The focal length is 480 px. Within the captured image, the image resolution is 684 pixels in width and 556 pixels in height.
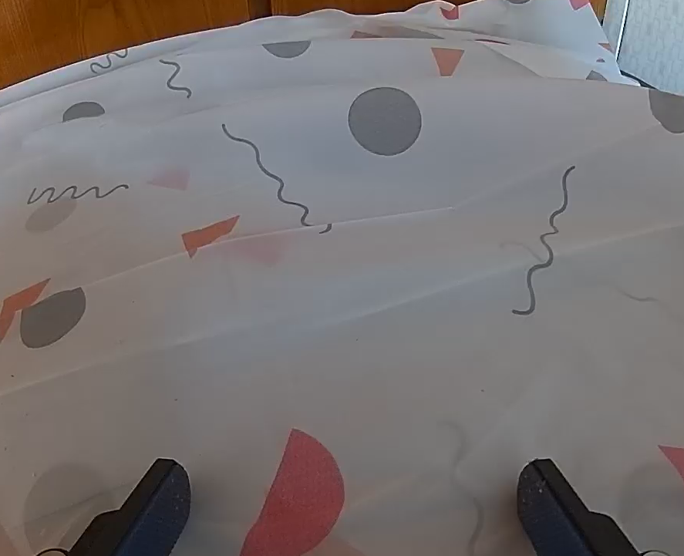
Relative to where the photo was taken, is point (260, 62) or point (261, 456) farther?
point (260, 62)

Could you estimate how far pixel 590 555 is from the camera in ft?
0.213

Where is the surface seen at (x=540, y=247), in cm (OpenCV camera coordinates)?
(7.7, -1.3, 17.4)

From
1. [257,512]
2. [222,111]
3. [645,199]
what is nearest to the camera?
[257,512]

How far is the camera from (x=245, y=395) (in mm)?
131

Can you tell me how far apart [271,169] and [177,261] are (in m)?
0.066

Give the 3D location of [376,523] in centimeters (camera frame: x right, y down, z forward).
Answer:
(0.8, 5.9, 10.3)

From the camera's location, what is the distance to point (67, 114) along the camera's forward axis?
25.3 cm

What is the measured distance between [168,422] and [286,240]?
84 millimetres

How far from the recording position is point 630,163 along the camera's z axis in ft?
0.589

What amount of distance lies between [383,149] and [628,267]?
0.115m

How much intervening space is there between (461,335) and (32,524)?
143 millimetres

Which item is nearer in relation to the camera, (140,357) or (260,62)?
(140,357)

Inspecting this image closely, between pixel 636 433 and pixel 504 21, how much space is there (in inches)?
12.80

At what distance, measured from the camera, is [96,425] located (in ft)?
0.406

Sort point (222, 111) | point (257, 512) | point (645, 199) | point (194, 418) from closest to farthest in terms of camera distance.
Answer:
point (257, 512), point (194, 418), point (645, 199), point (222, 111)

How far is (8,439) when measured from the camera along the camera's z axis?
0.118m

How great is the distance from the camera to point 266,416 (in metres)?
0.126

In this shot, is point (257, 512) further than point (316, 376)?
No

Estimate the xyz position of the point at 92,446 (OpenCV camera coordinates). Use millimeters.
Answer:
(-74, 47, 119)

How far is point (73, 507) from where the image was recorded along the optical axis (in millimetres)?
104

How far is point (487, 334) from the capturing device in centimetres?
14.6

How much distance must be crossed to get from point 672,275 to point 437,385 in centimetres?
12.0
